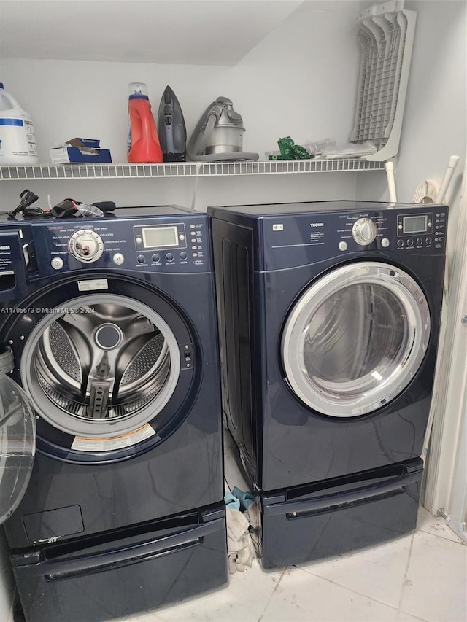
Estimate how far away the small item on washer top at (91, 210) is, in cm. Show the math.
Endpoints: (76, 208), (103, 213)
Physical size: about 8.2 cm
Apparent size = sqrt((103 - 76)^2 + (213 - 208)^2) = 27 px
Focal length: about 430 px
Distance from the camera = focal length * physical size / apparent size = 430 * 8.2 / 27 = 130.6 cm
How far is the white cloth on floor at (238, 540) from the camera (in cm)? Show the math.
Endpoints: (238, 510), (242, 572)
Physical size: about 24.8 cm
Apparent size = sqrt((242 - 238)^2 + (572 - 510)^2) = 62 px
Distance from the camera = focal length * physical size / apparent size = 430 * 24.8 / 62 = 172.0 cm
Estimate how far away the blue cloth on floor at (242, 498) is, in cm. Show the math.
Endpoints: (231, 492), (254, 500)
Physical size: about 10.7 cm
Apparent size = sqrt((254 - 231)^2 + (500 - 492)^2) = 24 px
Distance from the camera = focal length * physical size / apparent size = 430 * 10.7 / 24 = 191.7 cm
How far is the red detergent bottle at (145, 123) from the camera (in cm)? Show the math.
Endpoints: (145, 84), (144, 163)
Physical size: about 32.7 cm
Apparent size = sqrt((145 - 144)^2 + (163 - 84)^2) = 79 px
Distance from the camera = focal length * physical size / apparent size = 430 * 32.7 / 79 = 178.0 cm
